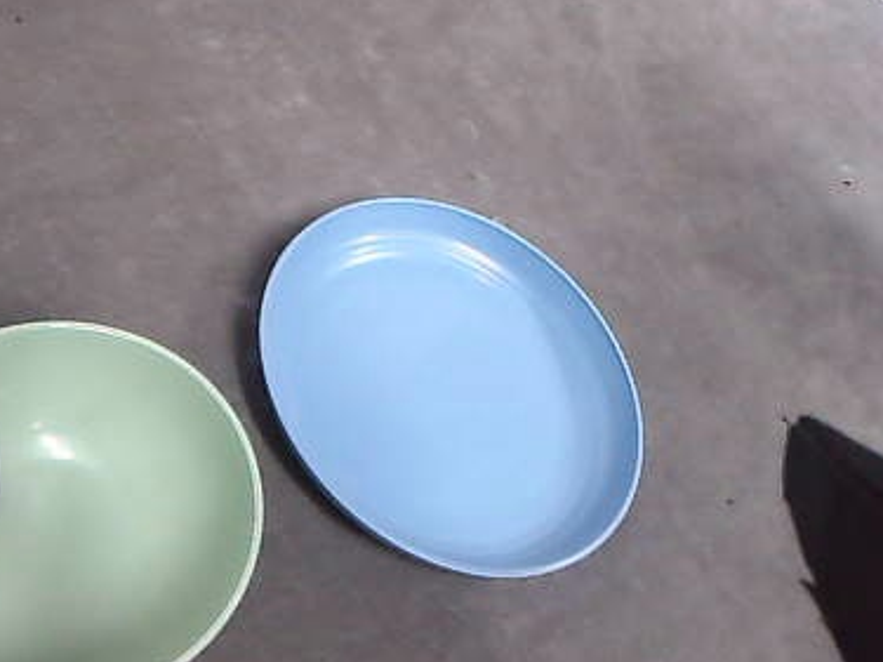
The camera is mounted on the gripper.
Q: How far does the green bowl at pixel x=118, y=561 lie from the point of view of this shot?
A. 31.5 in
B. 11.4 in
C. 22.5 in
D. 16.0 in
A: D
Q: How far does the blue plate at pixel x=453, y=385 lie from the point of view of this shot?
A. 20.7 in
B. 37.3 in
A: A
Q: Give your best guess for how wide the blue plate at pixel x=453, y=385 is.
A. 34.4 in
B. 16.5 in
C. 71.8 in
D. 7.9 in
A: D
